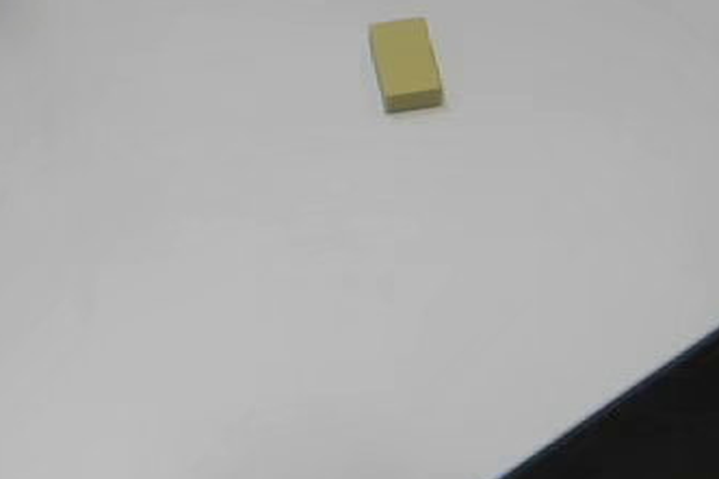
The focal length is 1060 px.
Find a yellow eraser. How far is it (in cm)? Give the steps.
Pixel: (401, 44)
Opposite edges: (376, 71), (433, 58)
Span in pixels = √((433 − 376)² + (71 − 58)²) = 58 px
Physical span ≈ 2.1 cm
Depth = focal length × physical span ÷ span in pixels = 1060 × 2.1 ÷ 58 = 38.4 cm
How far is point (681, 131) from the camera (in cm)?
38.1
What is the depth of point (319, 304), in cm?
35.1
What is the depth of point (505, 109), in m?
0.38
